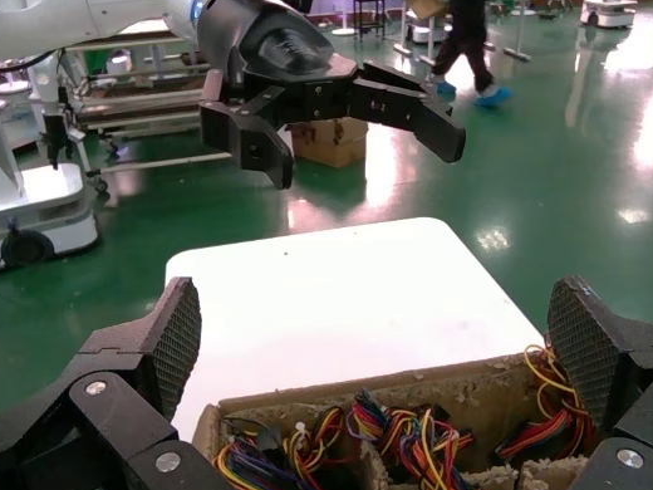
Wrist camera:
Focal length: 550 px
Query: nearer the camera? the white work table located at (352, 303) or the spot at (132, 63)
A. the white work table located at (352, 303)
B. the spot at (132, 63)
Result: A
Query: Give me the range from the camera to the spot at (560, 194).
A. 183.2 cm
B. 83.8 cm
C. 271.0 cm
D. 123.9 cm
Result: C
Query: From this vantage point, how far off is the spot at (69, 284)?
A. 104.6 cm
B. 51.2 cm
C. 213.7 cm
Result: C
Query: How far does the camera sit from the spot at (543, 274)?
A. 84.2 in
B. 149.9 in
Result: A
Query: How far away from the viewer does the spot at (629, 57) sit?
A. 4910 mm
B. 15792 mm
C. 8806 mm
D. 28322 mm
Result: A
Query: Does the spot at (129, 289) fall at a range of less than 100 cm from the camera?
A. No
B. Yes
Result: A
